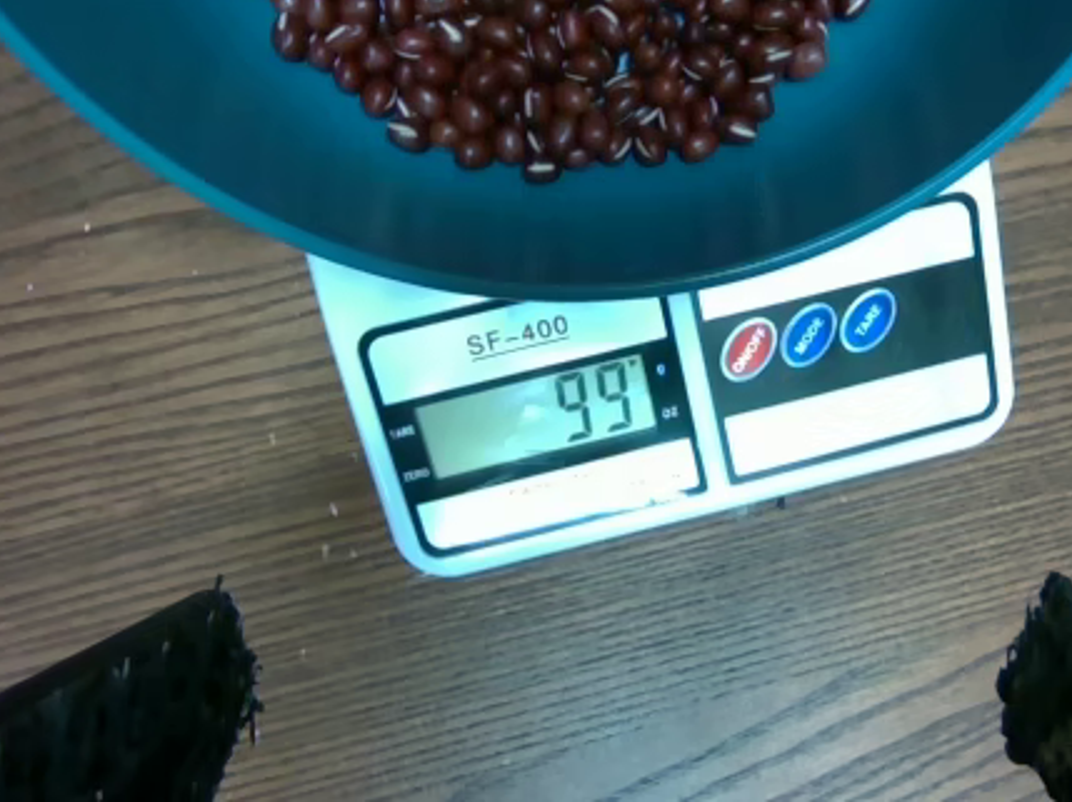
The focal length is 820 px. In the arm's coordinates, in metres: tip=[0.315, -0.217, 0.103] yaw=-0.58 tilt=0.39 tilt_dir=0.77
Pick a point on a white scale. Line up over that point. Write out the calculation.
White scale: pixel (575, 423)
Where the gripper would land: (607, 469)
Offset right in the image ≈ -0.008 m
Offset up in the image ≈ 0.012 m
Image right, in the arm's axes = (cos(yaw), sin(yaw)) = (cos(-0.58), sin(-0.58)) = (0.836, -0.548)
Image up, in the arm's axes = (-sin(yaw), cos(yaw)) = (0.548, 0.836)
Move = offset right × image right + offset up × image up = -0.008 × (0.836, -0.548) + 0.012 × (0.548, 0.836) = (0.000, 0.014) m
Goal = tip + move = (0.315, -0.217) + (0.000, 0.014) = (0.315, -0.203) m
Distance to move = √(0.000² + 0.014²) = 0.014 m
Lined up to begin with (within 0.02 m)? 0.014 < 0.02, so yes
